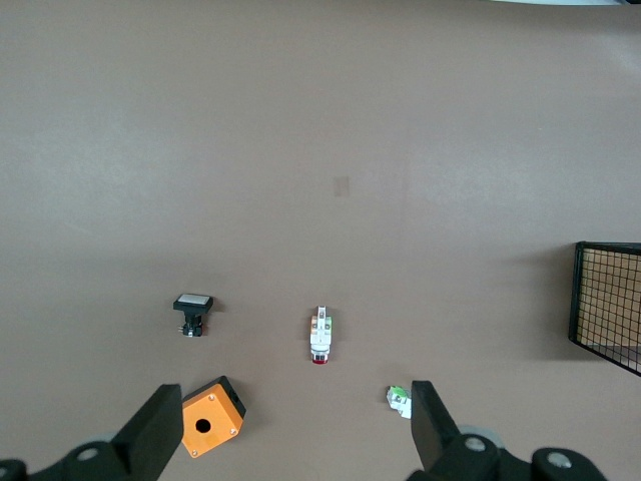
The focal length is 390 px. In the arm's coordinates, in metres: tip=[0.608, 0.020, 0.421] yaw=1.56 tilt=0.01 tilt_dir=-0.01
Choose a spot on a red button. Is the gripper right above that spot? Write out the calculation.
Red button: at (319, 362)
Going straight down, the gripper lands at: (317, 259)
Gap right in the picture: about 0.002 m
Gap up in the picture: about -0.153 m
Picture right, in the arm's axes = (cos(yaw), sin(yaw)) = (cos(1.56), sin(1.56)) = (0.011, 1.000)
Picture up, in the arm's axes = (-sin(yaw), cos(yaw)) = (-1.000, 0.011)
Move = gap right * picture right + gap up * picture up = 0.002 * (0.011, 1.000) + (-0.153) * (-1.000, 0.011) = (0.153, 0.000) m
Goal = tip + move = (0.608, 0.020) + (0.153, 0.000) = (0.761, 0.020) m
Length of the move = sqrt(0.153^2 + 0.000^2) = 0.153 m
Lined up (within 0.02 m)? 0.153 >= 0.02, so no
